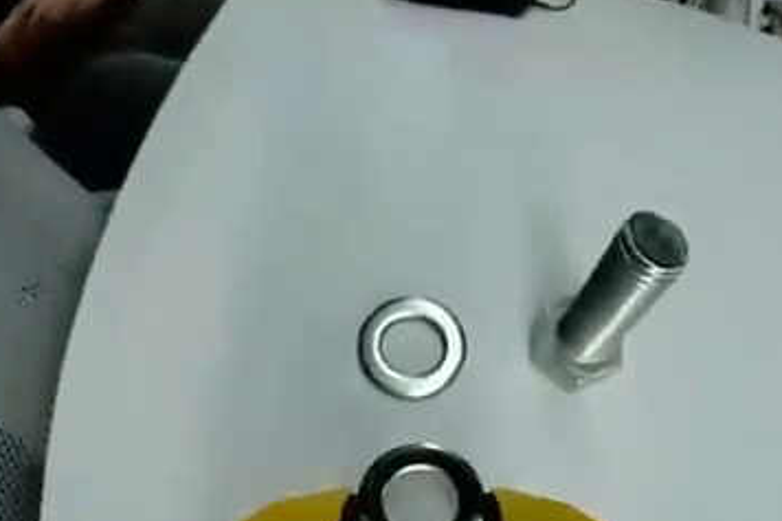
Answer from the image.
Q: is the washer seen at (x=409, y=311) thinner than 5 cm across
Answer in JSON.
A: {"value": true}
